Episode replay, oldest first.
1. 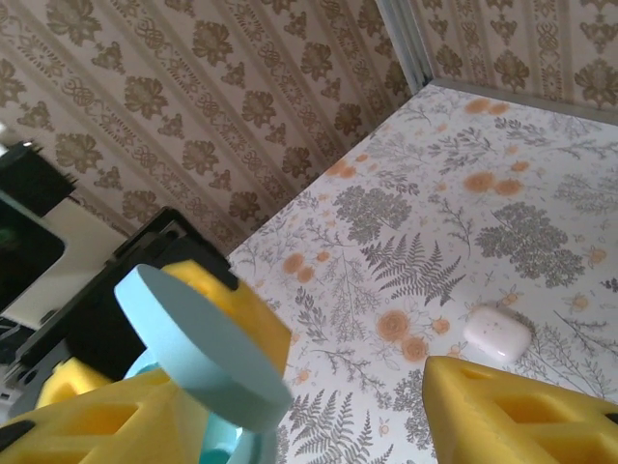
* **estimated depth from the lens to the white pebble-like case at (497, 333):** 369 mm
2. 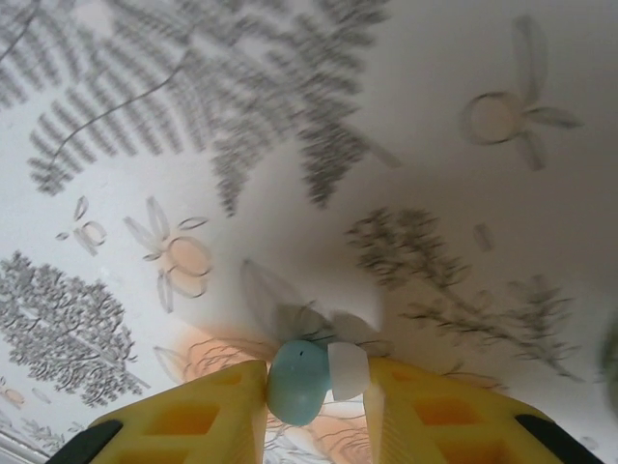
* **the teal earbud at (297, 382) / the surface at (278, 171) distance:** 48 mm
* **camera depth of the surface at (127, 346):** 109 mm
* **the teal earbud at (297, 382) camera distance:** 86 mm
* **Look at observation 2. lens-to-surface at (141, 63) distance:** 66 mm
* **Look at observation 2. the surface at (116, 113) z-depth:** 72 mm
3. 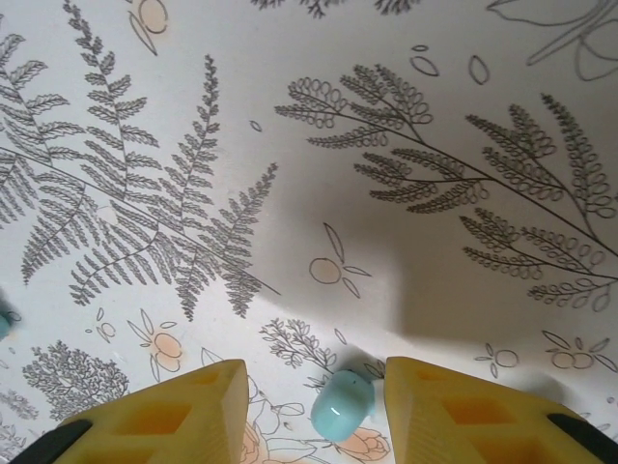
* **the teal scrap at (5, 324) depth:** 145 mm
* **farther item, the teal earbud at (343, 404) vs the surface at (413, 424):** the teal earbud at (343, 404)
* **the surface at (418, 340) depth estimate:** 102 mm
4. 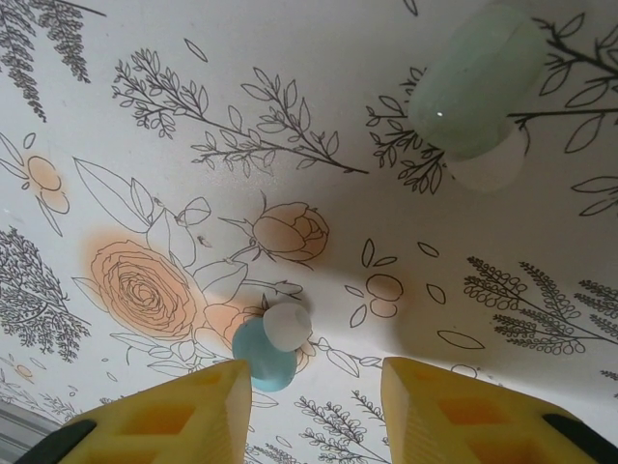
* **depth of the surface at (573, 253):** 74 mm
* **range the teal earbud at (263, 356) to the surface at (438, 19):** 87 mm
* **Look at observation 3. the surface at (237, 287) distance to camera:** 111 mm
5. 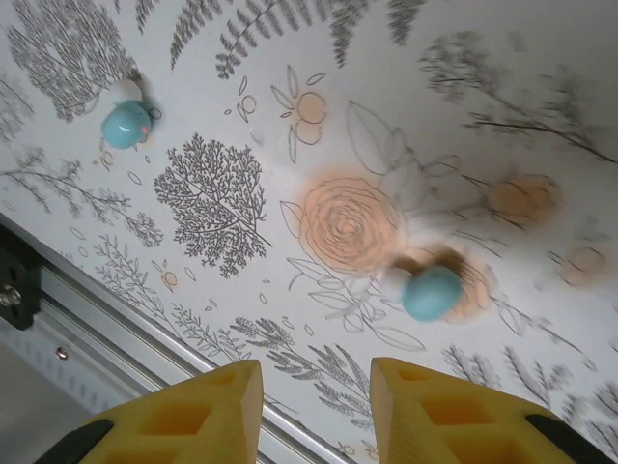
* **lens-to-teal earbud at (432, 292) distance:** 123 mm
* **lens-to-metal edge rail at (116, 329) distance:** 229 mm
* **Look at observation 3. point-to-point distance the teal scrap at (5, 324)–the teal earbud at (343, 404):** 135 mm
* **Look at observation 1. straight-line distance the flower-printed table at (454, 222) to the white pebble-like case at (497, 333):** 179 mm
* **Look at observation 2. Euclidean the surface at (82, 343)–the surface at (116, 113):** 77 mm
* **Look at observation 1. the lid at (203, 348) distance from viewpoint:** 78 mm
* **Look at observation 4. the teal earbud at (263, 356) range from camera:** 102 mm
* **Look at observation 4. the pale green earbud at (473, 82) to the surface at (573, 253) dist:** 40 mm
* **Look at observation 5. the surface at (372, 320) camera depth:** 151 mm
